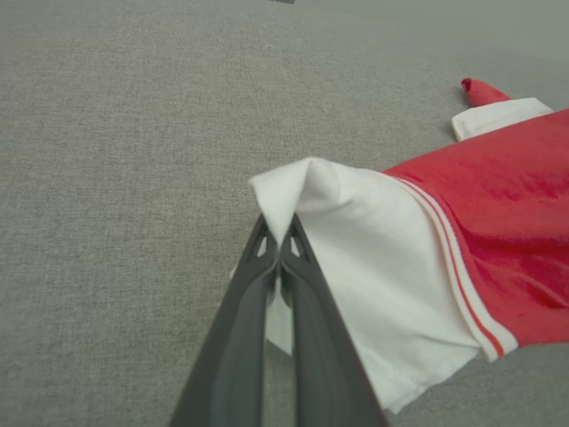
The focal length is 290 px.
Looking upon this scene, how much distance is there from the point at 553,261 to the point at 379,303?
0.365 feet

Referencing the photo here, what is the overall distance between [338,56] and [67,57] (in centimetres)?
21.5

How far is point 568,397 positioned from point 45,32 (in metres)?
0.411

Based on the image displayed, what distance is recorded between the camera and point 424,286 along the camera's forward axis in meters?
0.120

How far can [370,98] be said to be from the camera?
0.232 m

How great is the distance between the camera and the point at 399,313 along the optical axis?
118mm

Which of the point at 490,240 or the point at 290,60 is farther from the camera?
the point at 290,60

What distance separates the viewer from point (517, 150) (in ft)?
0.590

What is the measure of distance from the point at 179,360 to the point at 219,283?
3.5 centimetres

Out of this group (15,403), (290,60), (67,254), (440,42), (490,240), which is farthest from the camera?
(440,42)

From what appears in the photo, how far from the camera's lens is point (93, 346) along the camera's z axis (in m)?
0.114

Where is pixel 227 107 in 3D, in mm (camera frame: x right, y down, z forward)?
(-38, -72, 190)

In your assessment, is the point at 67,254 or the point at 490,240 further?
the point at 490,240

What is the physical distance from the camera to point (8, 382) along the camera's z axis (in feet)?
0.333

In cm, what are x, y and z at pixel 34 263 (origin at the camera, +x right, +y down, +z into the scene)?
(-11.1, 2.2, 12.0)

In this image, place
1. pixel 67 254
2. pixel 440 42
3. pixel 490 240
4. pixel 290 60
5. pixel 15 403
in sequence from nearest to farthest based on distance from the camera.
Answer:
pixel 15 403 < pixel 67 254 < pixel 490 240 < pixel 290 60 < pixel 440 42

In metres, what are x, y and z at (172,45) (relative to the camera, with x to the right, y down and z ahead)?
(-0.087, -0.131, 0.213)

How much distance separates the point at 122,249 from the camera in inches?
5.19

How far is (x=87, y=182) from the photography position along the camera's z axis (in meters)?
0.143

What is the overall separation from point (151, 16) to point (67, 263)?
0.219 metres

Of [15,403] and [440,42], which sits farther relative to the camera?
[440,42]

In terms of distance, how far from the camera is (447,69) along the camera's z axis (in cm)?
29.6

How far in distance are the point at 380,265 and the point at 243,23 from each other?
25.0cm
